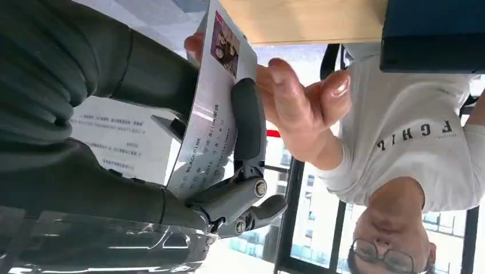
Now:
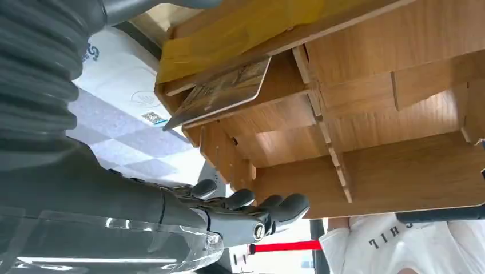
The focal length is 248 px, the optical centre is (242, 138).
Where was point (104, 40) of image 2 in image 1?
out of view
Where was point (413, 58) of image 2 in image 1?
out of view
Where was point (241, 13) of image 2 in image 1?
out of view
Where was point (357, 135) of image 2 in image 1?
out of view
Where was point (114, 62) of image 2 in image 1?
out of view
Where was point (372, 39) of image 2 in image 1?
out of view
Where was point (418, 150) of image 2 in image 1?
out of view
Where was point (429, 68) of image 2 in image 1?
out of view
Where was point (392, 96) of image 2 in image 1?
out of view
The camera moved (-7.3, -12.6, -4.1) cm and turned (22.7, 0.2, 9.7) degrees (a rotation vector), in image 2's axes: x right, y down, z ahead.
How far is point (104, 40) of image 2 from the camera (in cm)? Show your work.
In image 1: out of view, so can't triangulate
Estimated depth ≈ 18.8 cm
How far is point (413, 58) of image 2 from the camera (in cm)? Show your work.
In image 1: out of view, so can't triangulate
Estimated depth ≈ 14.9 cm
